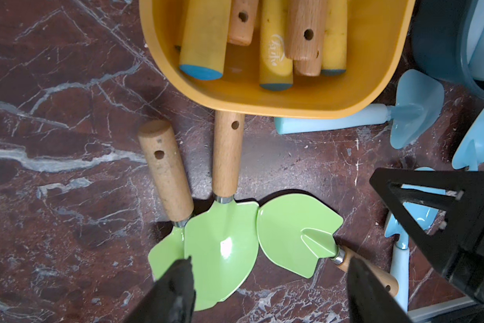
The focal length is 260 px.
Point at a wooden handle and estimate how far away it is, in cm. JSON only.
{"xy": [156, 136], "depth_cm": 17.7}
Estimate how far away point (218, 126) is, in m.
0.198
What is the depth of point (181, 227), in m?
0.229
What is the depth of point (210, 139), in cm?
22.9
